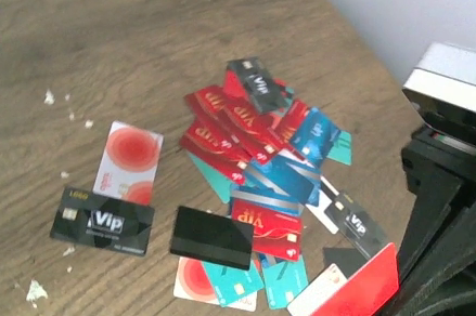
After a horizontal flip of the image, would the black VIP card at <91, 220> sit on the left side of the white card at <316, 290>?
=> no
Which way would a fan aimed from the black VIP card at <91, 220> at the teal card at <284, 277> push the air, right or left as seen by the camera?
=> right
